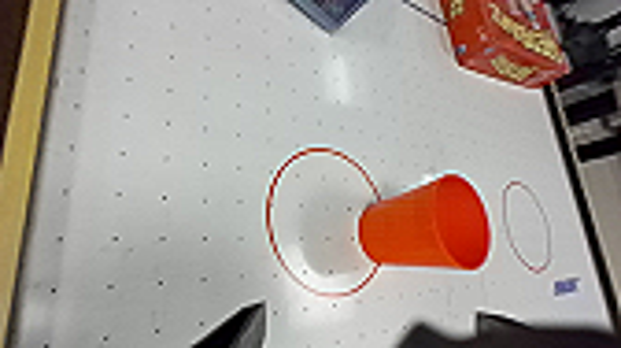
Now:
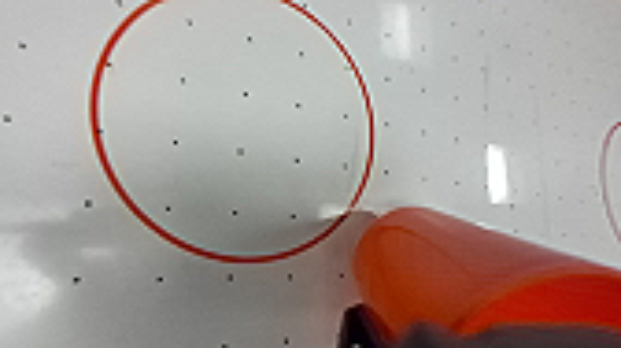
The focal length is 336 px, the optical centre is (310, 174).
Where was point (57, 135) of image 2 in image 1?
[257, 244]
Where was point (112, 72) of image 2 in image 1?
[272, 208]
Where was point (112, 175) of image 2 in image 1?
[280, 260]
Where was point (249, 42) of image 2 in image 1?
[323, 180]
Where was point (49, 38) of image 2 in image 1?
[247, 197]
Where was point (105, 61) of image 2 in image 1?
[269, 202]
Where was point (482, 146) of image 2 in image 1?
hidden
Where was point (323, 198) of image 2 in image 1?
[367, 257]
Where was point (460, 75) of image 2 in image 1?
[421, 175]
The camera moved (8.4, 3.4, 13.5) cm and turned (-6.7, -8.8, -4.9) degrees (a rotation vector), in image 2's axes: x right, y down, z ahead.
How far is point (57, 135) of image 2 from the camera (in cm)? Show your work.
Match in image 1: (257, 244)
Lens distortion: small
With the camera's turn undone = (257, 244) rotated by (6.7, 8.8, 4.9) degrees = (306, 201)
Parallax in x = 306 − 57 = 249 px
Pixels from centre = 306 − 310 = -4 px
Depth = (focal length × move right − pixels from centre × move ahead) ÷ parallax = (336 × 8.4 − (-4) × 13.5) ÷ 249 = (2822.4 − (-54)) ÷ 249 = 2876.4 ÷ 249 = 11.6 cm
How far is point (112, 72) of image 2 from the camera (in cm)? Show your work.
Match in image 1: (272, 208)
Lens distortion: small
With the camera's turn undone = (272, 208) rotated by (6.7, 8.8, 4.9) degrees = (323, 167)
Parallax in x = 323 − 112 = 211 px
Pixels from centre = 323 − 310 = 13 px
Depth = (focal length × move right − pixels from centre × move ahead) ÷ parallax = (336 × 8.4 − 13 × 13.5) ÷ 211 = (2822.4 − 175.5) ÷ 211 = 2646.9 ÷ 211 = 12.5 cm
